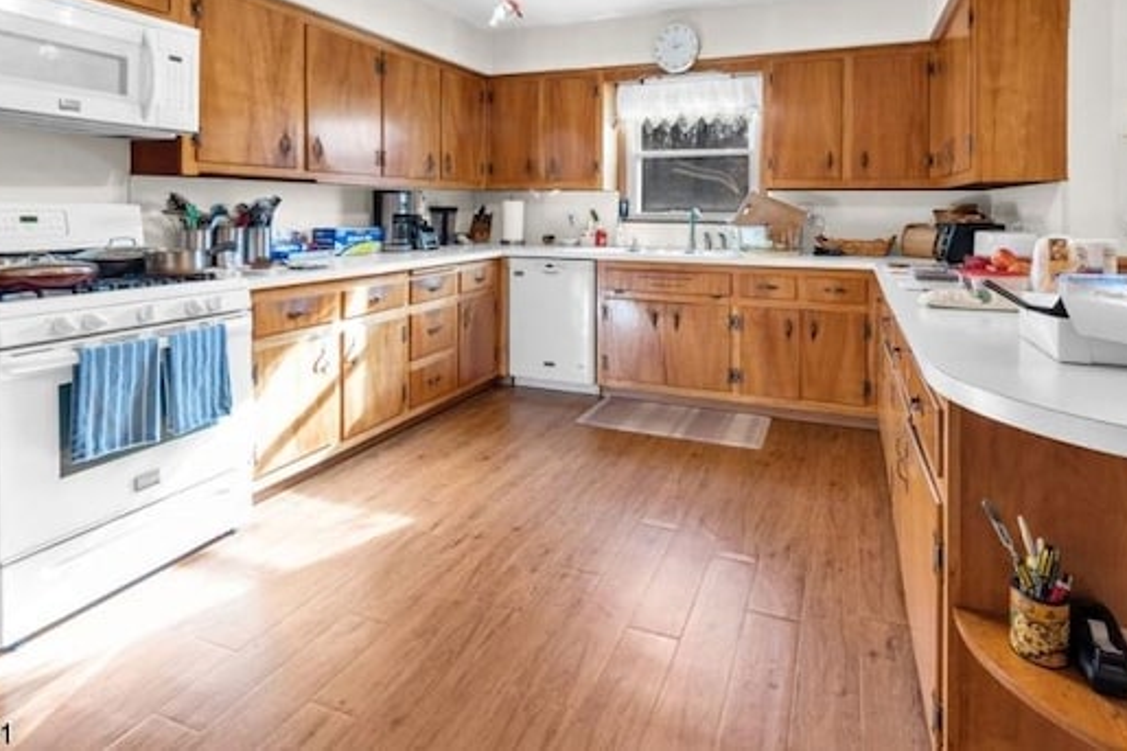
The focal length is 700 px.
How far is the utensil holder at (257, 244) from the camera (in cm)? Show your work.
Edge pixels: (257, 225), (257, 268)
True span ≈ 19.2 cm
Apparent span = 268 − 225 = 43 px
Depth = focal length × true span / apparent span = 700 × 19.2 / 43 = 312.6 cm
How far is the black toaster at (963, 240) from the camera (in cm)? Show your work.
Edge pixels: (934, 228), (1005, 228)
True span ≈ 33.8 cm
Apparent span = 1005 − 934 = 71 px
Depth = focal length × true span / apparent span = 700 × 33.8 / 71 = 333.2 cm
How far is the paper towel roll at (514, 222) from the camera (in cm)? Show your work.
Edge pixels: (512, 199), (512, 244)
True span ≈ 32.4 cm
Apparent span = 244 − 199 = 45 px
Depth = focal length × true span / apparent span = 700 × 32.4 / 45 = 504.0 cm
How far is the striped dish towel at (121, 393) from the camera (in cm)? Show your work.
Edge pixels: (114, 340), (114, 456)
True span ≈ 33.9 cm
Apparent span = 456 − 340 = 116 px
Depth = focal length × true span / apparent span = 700 × 33.9 / 116 = 204.6 cm
